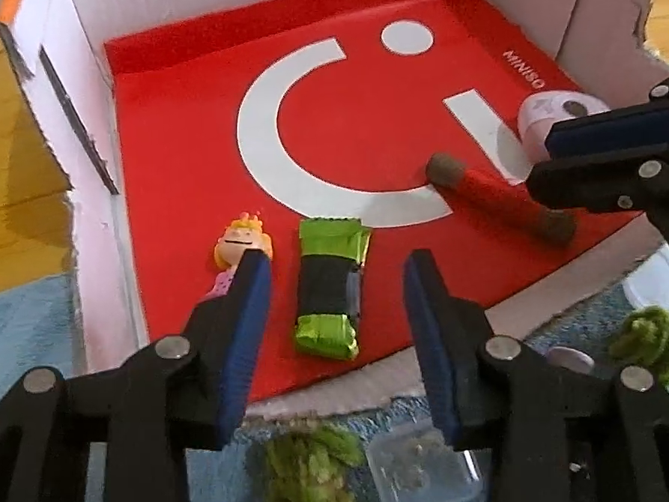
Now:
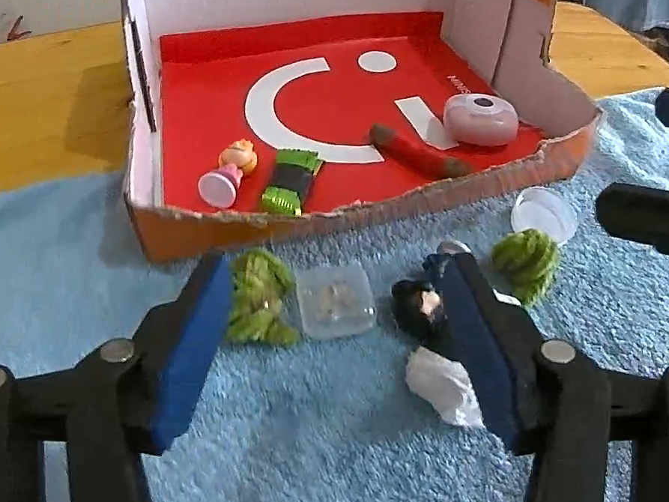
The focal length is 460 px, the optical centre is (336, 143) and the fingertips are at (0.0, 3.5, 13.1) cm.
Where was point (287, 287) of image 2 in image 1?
[356, 465]
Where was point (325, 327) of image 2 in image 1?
out of view
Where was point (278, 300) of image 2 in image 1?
[348, 494]
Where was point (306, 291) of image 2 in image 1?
[383, 466]
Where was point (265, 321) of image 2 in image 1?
out of view
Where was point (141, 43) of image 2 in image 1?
[62, 77]
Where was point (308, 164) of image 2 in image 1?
[351, 250]
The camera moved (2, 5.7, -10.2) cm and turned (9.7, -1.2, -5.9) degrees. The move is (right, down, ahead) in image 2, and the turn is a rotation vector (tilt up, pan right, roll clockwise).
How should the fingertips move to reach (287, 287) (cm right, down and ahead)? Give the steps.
Same point in image 1: (356, 465)
Lens distortion: too large to triangulate
Depth by eye: about 20.6 cm
Right of the camera: about -2.3 cm
Down from the camera: about 6.7 cm
Offset = (right, down, depth) - fingertips = (-2.3, 6.7, 20.6) - (0.0, 3.5, 13.1) = (-2.3, 3.2, 7.5) cm
Between the fingers? no
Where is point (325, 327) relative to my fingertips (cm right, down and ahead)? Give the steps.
Same point in image 1: out of view, so can't triangulate
Depth by eye: about 19.6 cm
Right of the camera: about -0.5 cm
Down from the camera: about 8.3 cm
Offset = (right, down, depth) - fingertips = (-0.5, 8.3, 19.6) - (0.0, 3.5, 13.1) = (-0.5, 4.8, 6.5) cm
Between the fingers? no
